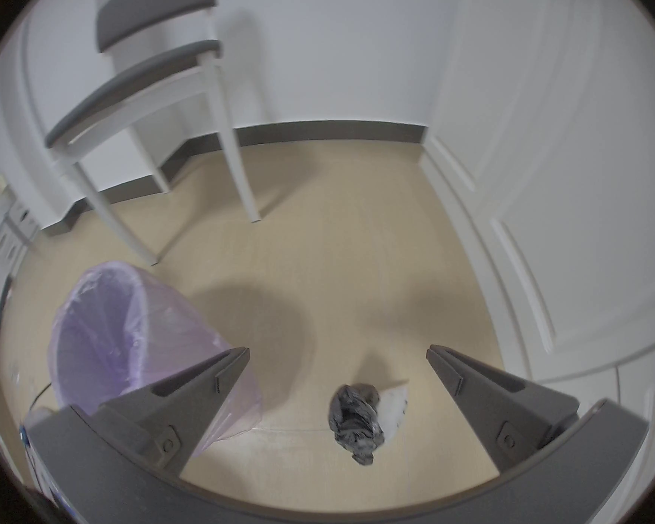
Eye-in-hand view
Please identify which of point (213, 248) and point (421, 165) is nearest the camera.
point (213, 248)
Tell me the distance from the viewpoint to point (402, 297). Measure in centimetres. Roughly is fine. Number only.
41
Tell me which of point (213, 202) and point (493, 297) is more distant from the lens.
point (213, 202)
Estimate depth: point (335, 219). Measure in centimetres. Roughly is fine. Number only.
53
